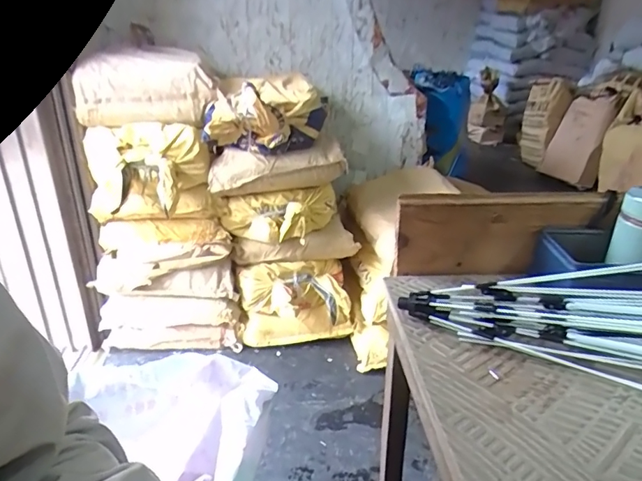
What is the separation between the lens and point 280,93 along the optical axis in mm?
1539

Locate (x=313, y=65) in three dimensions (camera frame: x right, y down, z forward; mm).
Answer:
(-31, -728, 2009)

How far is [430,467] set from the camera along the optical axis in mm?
1316

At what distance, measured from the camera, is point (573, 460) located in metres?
0.336

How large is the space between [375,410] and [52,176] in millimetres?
1256

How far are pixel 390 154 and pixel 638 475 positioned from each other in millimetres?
2015

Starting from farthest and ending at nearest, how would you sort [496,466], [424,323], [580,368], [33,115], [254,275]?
[254,275] → [33,115] → [424,323] → [580,368] → [496,466]

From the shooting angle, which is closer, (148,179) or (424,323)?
(424,323)

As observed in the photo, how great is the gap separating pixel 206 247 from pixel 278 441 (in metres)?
0.663

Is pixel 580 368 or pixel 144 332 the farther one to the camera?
pixel 144 332

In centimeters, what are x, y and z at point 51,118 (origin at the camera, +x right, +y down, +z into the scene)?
(-82.3, -37.2, 147.5)

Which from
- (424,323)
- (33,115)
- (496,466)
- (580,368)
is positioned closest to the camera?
(496,466)

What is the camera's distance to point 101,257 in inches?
64.86

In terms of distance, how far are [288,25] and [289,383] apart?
1.374 metres

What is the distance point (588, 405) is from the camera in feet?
1.265

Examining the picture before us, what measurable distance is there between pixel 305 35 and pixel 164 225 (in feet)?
3.256

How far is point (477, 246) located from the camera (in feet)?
1.846

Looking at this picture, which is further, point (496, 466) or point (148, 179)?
point (148, 179)

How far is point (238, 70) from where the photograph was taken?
2038 mm

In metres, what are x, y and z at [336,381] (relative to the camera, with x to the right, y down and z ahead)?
(0.054, 0.486, 1.658)

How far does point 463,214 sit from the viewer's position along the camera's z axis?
21.67 inches

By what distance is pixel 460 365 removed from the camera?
16.77 inches

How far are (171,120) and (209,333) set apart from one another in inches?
29.49
